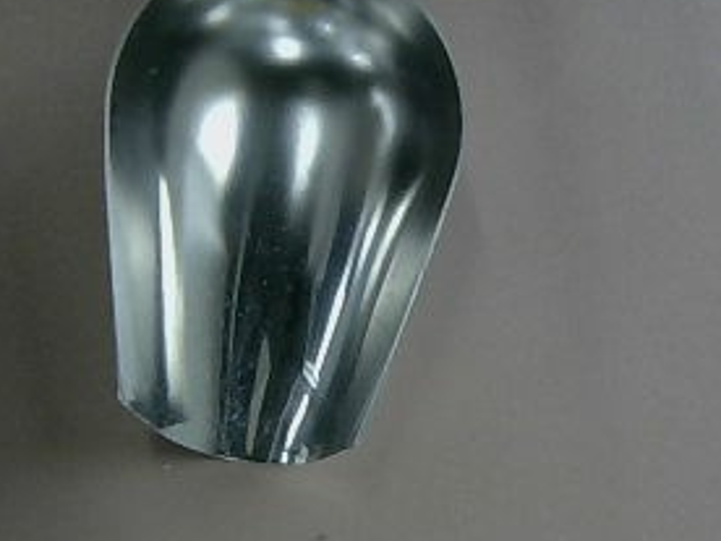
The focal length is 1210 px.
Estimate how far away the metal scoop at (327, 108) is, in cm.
32.6
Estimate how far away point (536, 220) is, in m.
0.382
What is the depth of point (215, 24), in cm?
33.3
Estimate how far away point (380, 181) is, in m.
0.347
